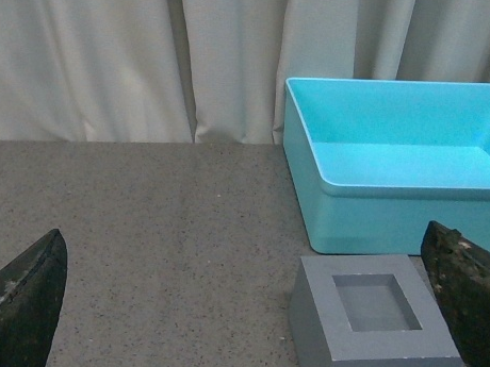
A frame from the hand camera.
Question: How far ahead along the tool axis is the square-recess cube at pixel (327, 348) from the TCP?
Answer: Approx. 10.2 centimeters.

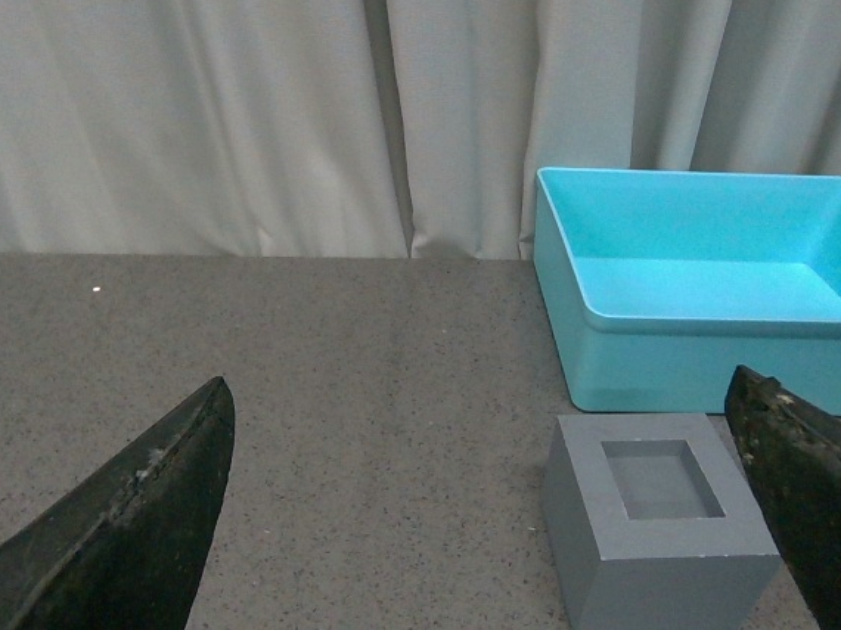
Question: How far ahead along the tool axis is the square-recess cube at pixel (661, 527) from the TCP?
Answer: Approx. 10.8 centimeters.

